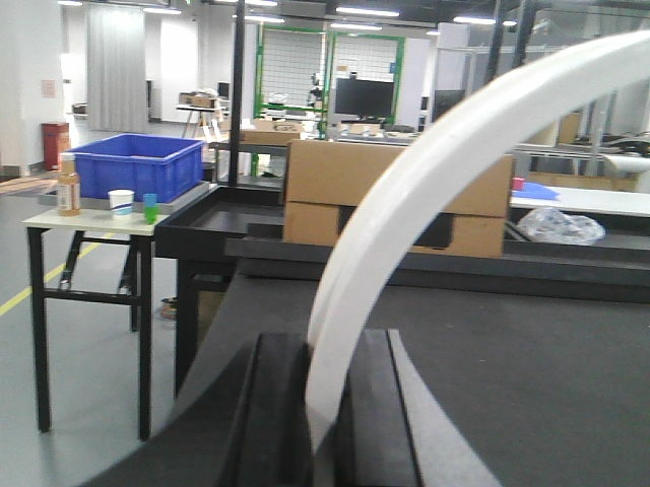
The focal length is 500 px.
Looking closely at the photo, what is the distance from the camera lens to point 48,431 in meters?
1.636

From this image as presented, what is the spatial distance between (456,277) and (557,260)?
0.346 metres

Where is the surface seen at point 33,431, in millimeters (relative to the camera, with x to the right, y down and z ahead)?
(-904, 679, 1634)

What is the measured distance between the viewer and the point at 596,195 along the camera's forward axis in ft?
8.637

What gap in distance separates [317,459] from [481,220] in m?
1.046

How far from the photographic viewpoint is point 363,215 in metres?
0.091

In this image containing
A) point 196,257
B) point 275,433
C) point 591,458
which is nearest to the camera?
point 275,433

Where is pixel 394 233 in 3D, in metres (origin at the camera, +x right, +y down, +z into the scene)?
(0.013, 0.002, 0.081)

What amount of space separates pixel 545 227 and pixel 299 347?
6.385 feet

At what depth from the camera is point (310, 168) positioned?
104.6cm

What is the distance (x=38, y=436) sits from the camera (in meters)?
1.608

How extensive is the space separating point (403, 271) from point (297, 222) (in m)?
0.249

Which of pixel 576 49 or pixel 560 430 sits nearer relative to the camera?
pixel 576 49

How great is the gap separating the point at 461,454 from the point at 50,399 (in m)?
1.883

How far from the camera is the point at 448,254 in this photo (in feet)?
3.547

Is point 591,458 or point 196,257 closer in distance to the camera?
point 591,458

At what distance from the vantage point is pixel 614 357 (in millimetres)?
834

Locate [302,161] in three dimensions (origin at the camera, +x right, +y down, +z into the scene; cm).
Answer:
(-2.3, -12.5, 104.4)

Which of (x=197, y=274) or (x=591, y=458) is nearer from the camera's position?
(x=591, y=458)

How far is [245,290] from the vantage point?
101.9cm

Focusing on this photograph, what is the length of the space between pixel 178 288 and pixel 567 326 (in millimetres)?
1130

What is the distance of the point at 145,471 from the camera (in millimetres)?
66

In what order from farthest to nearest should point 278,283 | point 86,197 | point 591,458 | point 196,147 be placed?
point 196,147
point 86,197
point 278,283
point 591,458
